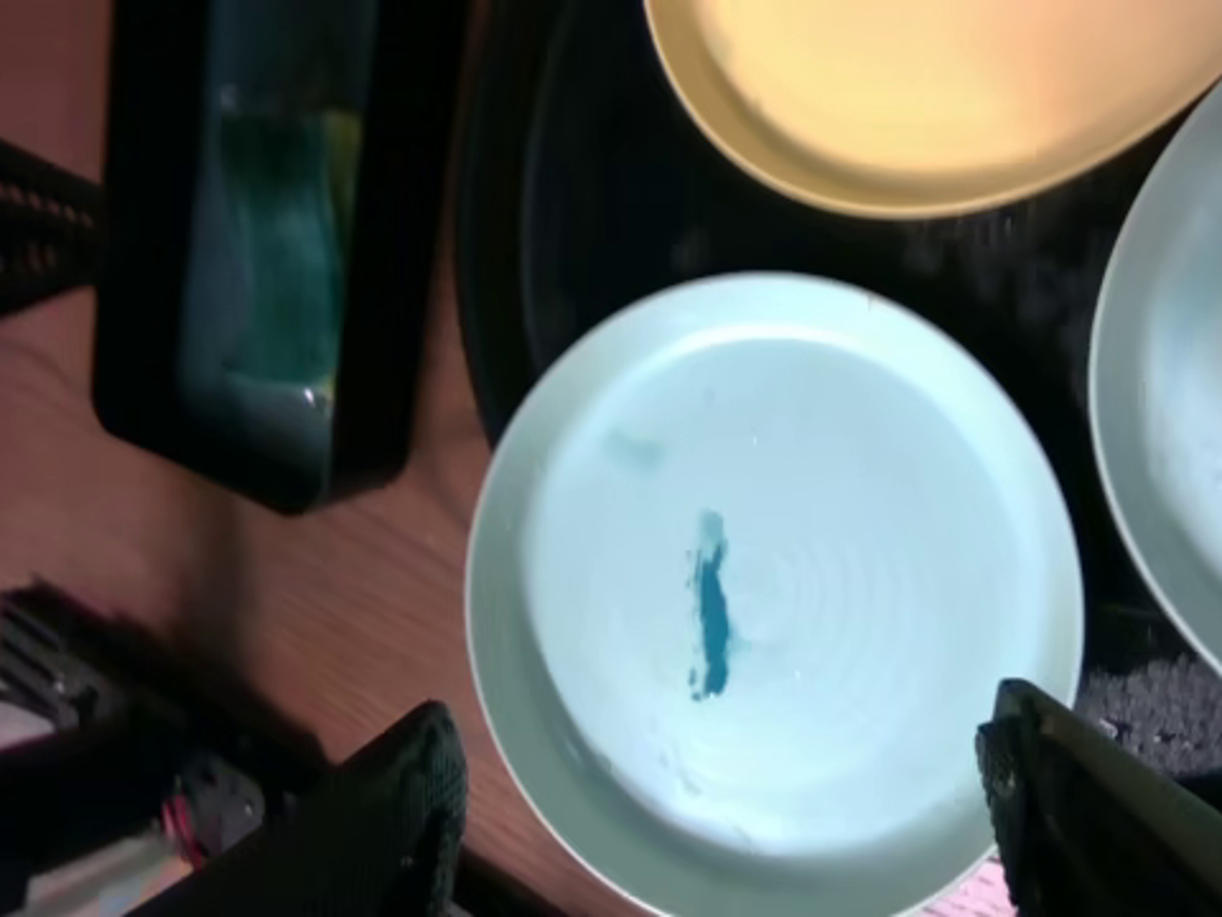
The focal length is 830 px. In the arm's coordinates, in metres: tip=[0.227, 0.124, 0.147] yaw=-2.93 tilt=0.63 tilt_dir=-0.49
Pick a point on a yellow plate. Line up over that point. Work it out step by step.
Yellow plate: at (899, 105)
Spot straight below the gripper: (975, 562)
Gap right in the image ≈ -0.022 m
Gap up in the image ≈ 0.130 m
Image right, in the arm's axes = (cos(yaw), sin(yaw)) = (cos(-2.93), sin(-2.93)) = (-0.978, -0.210)
Image up, in the arm's axes = (-sin(yaw), cos(yaw)) = (0.210, -0.978)
Move = gap right × image right + gap up × image up = -0.022 × (-0.978, -0.210) + 0.130 × (0.210, -0.978) = (0.049, -0.123) m
Goal = tip + move = (0.227, 0.124) + (0.049, -0.123) = (0.276, 0.001) m
Distance to move = √(0.049² + (-0.123)²) = 0.132 m
Lined up before moving (within 0.02 m)? 0.132 ≥ 0.02, so no
